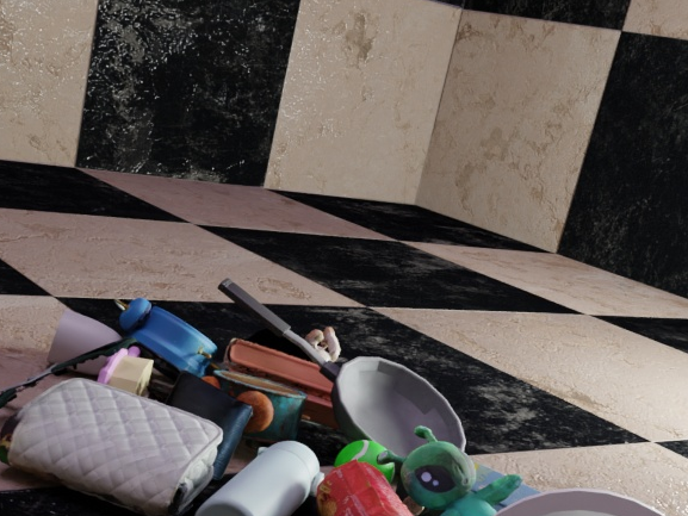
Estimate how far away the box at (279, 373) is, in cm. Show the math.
Edges: (227, 348), (337, 424)
True size ~ 16.7 cm
Size in the image = sqrt((337 - 227)**2 + (424 - 348)**2) = 134 px
Focal length ~ 1090 px
Distance = focal length * true size / size in the image = 1090 * 16.7 / 134 = 135.8 cm
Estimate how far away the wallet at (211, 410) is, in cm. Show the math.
Edges: (249, 406), (212, 479)
True size ~ 8.8 cm
Size in the image = sqrt((249 - 212)**2 + (479 - 406)**2) = 82 px
Distance = focal length * true size / size in the image = 1090 * 8.8 / 82 = 117.0 cm
